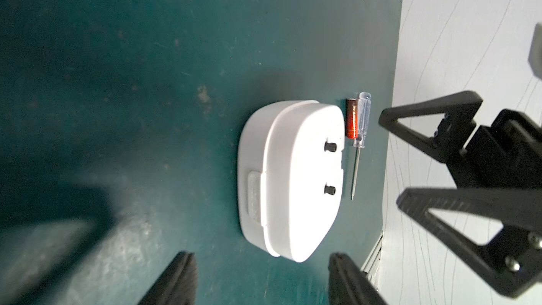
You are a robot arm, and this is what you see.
Query: Where along the depth axis is the alarm, counting from the camera in centimeters?
Result: I'd estimate 13.8 cm.
Query: For the alarm, what's the left/right correction for the gripper in centimeters?
Result: From here, 1.5 cm to the right.
Query: How far does the arm still need to advance before the fingertips are even with the battery in centimeters?
Result: Approx. 22.8 cm.
Query: In the photo, does the battery appear to the left of the hand? (Y/N)
Result: N.
Query: In the wrist cam, what up/down offset separates the end effector's pointing axis from the alarm in centimeters?
Result: Jog 0.1 cm up.
